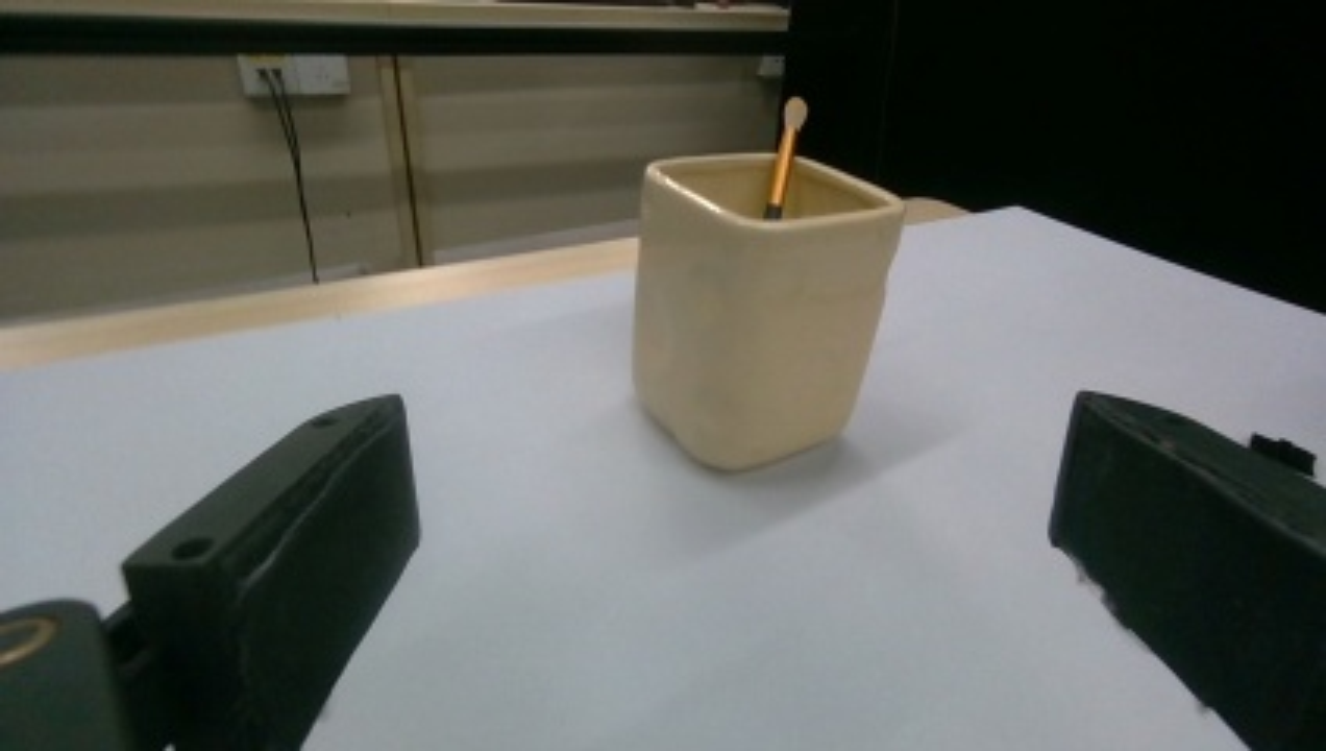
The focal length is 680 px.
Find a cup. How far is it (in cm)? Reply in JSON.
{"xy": [758, 289], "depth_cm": 22.9}
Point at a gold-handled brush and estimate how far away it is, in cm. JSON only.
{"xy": [792, 111], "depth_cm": 29.4}
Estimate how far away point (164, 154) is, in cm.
110.6
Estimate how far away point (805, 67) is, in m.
1.324
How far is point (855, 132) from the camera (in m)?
1.440
